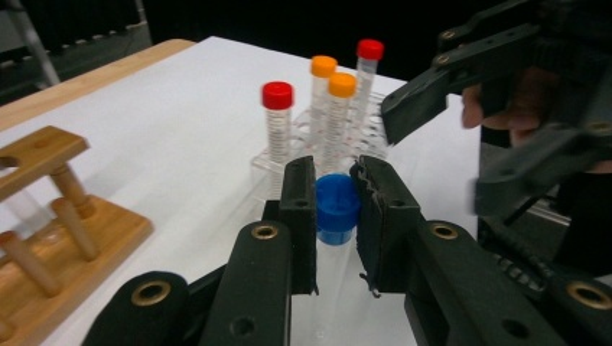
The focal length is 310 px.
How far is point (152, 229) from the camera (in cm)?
25.9
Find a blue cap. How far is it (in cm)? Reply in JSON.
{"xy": [338, 205], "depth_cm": 8.9}
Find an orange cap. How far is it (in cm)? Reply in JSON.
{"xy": [342, 81], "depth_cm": 22.7}
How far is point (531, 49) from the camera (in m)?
0.151
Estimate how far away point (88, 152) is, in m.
0.332
